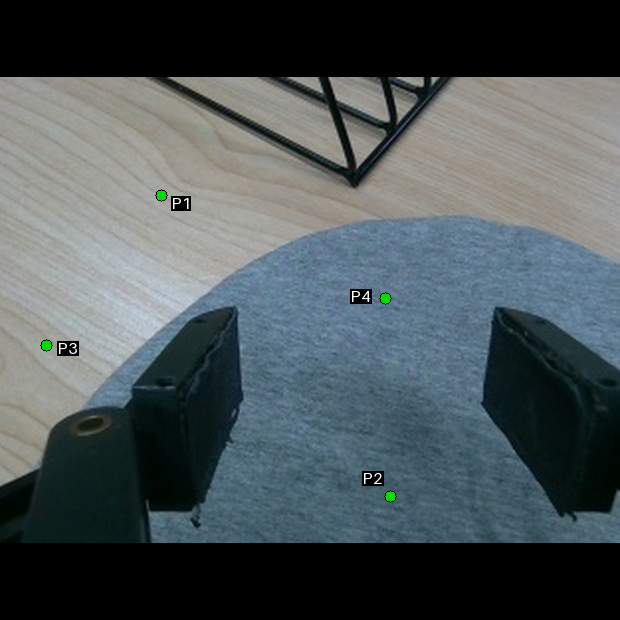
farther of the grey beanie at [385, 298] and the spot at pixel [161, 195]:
The spot at pixel [161, 195]
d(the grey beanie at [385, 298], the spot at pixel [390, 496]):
6cm
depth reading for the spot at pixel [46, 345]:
14cm
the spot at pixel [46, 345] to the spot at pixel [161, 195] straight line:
7cm
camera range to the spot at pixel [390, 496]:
12cm
